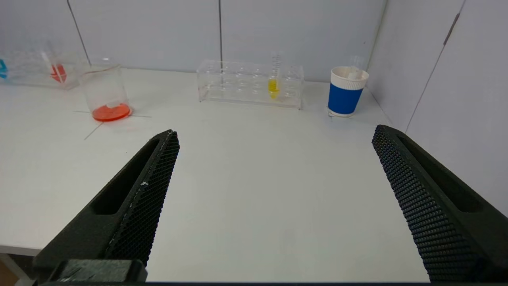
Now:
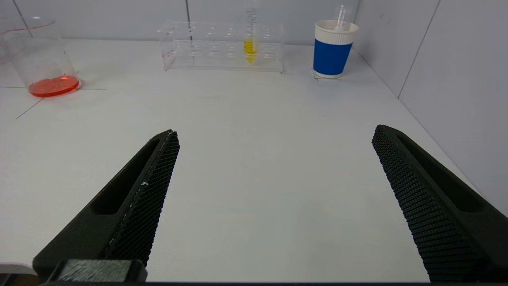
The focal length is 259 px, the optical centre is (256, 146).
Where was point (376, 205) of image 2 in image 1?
[370, 233]
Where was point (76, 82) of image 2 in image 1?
[128, 110]
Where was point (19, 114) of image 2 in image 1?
[85, 136]
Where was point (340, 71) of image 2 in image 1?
[352, 111]
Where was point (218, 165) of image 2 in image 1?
[242, 190]
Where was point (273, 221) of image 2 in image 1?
[285, 239]
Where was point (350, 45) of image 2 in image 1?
[361, 90]
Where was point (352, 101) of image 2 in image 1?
[360, 139]
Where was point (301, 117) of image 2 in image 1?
[313, 152]
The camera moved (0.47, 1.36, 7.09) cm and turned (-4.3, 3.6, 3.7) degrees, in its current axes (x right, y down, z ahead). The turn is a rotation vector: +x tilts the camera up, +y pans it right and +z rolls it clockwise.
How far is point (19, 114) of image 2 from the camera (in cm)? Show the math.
Same point in image 1: (85, 136)
Lens distortion: small
With the camera's turn undone = (85, 136) rotated by (4.3, -3.6, -3.7) degrees = (59, 128)
Disparity in x = 59 - 19 = 40 px
Pixels from centre = 59 - 256 = -197 px
Depth = (focal length × move right - pixels from centre × move ahead) / disparity = (259 × 0.47 - (-197) × 7.09) / 40 = (121.73 - (-1396.73)) / 40 = 1518.46 / 40 = 38.0 cm
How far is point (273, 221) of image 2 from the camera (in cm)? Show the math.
Same point in image 1: (285, 239)
Lens distortion: small
With the camera's turn undone = (285, 239) rotated by (4.3, -3.6, -3.7) degrees = (273, 216)
Disparity in y = 216 - 221 = -5 px, too small to triangulate
Estimated depth ≈ 24.7 cm
